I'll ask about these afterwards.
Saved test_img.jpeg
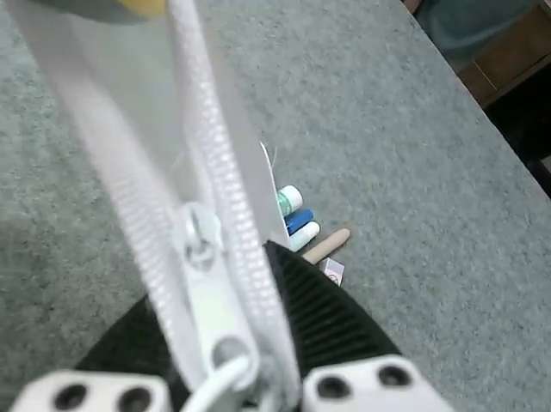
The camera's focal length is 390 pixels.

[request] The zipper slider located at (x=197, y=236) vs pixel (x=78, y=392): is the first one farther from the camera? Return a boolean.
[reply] true
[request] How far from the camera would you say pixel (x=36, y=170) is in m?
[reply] 0.256m
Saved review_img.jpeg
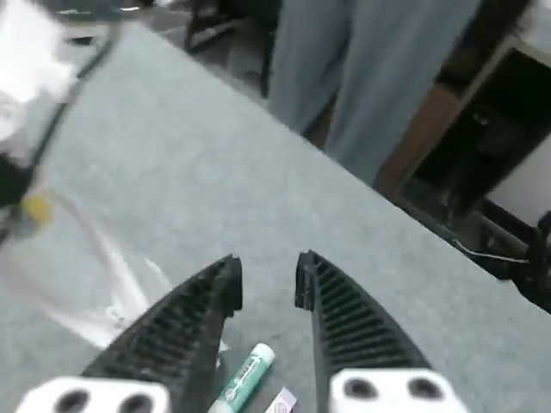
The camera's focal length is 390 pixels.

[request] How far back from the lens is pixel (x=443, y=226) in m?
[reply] 1.475m
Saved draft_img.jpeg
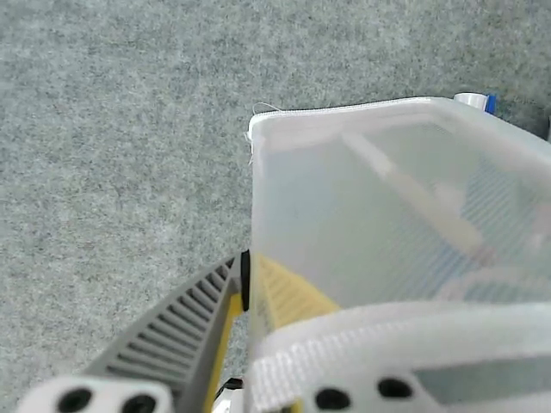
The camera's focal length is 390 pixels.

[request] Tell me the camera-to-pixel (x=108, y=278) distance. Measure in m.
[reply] 0.266m
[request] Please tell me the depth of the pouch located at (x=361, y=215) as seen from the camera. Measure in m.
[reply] 0.182m
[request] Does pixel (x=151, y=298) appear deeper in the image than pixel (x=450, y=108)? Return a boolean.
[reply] true
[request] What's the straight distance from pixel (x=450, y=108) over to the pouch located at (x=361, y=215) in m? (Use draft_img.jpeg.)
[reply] 0.085m
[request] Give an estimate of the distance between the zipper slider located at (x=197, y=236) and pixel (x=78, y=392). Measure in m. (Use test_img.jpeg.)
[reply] 0.038m
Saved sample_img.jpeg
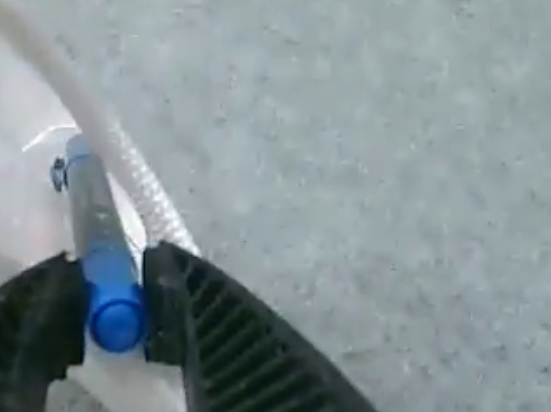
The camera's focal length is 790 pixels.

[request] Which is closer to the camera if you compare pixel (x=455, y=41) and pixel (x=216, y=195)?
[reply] pixel (x=216, y=195)
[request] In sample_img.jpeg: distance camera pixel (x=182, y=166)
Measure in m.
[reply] 0.340m
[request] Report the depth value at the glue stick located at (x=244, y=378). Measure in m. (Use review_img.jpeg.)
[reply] 0.336m
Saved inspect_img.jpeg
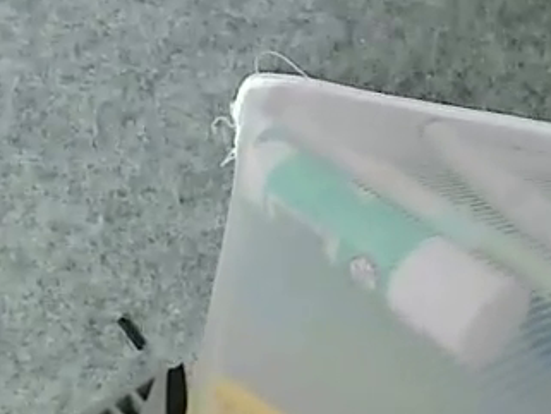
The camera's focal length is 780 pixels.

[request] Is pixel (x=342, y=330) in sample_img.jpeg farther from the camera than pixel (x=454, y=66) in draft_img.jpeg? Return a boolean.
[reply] true
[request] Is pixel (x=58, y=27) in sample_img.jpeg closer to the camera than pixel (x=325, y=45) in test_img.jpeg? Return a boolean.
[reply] true
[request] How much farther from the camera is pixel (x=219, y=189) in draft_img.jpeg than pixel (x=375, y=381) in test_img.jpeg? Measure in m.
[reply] 0.184m
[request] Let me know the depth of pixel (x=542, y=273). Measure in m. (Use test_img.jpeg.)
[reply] 0.395m
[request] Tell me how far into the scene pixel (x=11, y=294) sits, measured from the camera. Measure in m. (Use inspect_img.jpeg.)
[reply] 0.255m
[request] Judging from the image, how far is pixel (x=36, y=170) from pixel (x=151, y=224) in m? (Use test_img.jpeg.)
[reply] 0.208m
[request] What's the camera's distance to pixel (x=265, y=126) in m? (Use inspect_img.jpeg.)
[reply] 0.258m
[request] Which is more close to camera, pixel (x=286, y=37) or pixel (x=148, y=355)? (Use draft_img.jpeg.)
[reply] pixel (x=148, y=355)
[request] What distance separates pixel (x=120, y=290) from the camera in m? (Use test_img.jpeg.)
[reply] 0.247m
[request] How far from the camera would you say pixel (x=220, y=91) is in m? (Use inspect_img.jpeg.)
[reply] 0.258m
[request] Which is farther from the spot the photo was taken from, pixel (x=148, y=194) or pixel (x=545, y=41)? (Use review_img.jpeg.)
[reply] pixel (x=545, y=41)
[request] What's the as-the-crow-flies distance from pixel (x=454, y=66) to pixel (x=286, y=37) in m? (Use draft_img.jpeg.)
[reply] 0.109m
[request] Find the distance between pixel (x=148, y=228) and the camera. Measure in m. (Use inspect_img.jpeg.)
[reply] 0.258m
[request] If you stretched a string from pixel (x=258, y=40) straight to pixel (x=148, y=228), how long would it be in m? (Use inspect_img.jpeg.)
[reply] 0.071m
